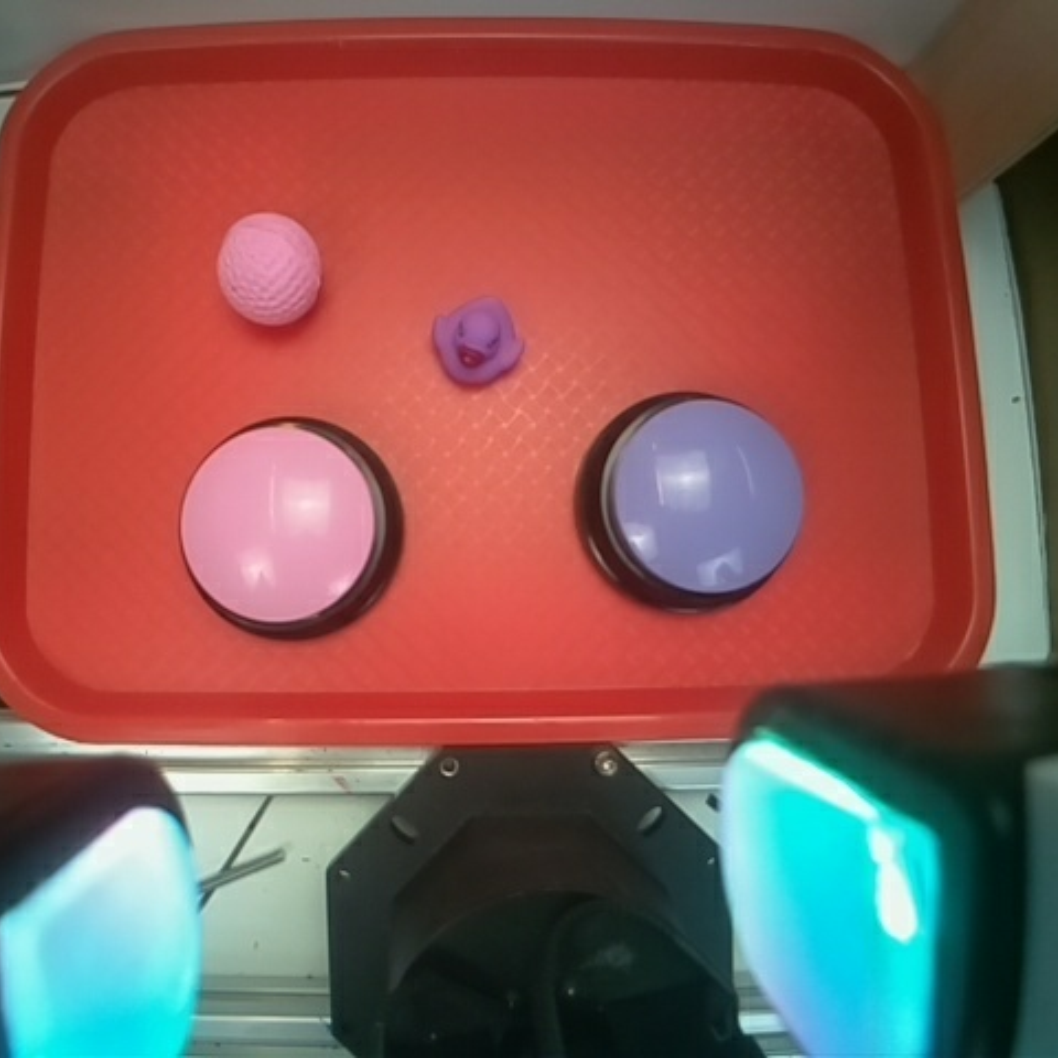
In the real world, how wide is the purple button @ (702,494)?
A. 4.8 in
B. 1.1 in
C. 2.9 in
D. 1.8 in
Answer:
C
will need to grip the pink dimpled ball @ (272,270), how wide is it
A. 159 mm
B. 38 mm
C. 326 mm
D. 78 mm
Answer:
B
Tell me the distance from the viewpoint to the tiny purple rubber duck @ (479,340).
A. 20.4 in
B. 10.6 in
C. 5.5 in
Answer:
B
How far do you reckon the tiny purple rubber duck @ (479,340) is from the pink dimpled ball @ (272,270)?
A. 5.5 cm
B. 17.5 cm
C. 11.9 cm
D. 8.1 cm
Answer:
D
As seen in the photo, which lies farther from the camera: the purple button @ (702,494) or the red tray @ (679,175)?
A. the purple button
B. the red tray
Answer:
B
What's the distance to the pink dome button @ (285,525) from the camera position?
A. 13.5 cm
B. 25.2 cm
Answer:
B
